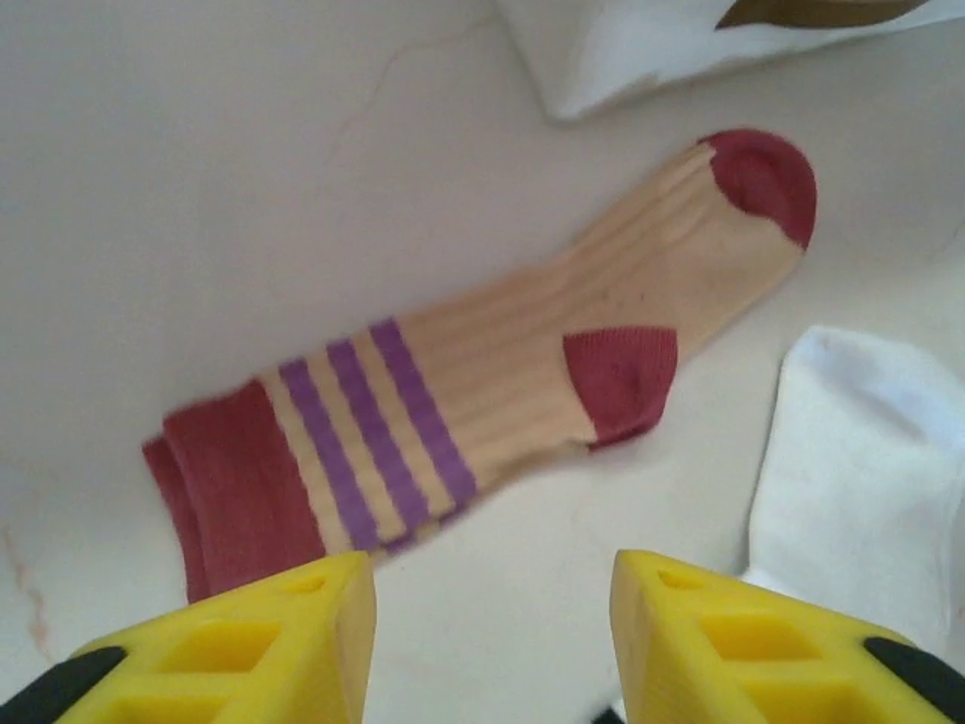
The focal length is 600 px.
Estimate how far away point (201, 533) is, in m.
0.217
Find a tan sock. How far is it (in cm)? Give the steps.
Pixel: (498, 385)
Opposite edges: (179, 540), (815, 213)
Apparent size = √((815 − 179)² + (540 − 213)²) = 715 px
Actual size ≈ 31.2 cm
Depth = focal length × actual size / apparent size = 600 × 31.2 / 715 = 26.2 cm
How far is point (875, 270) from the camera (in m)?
0.289
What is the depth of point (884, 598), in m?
0.243
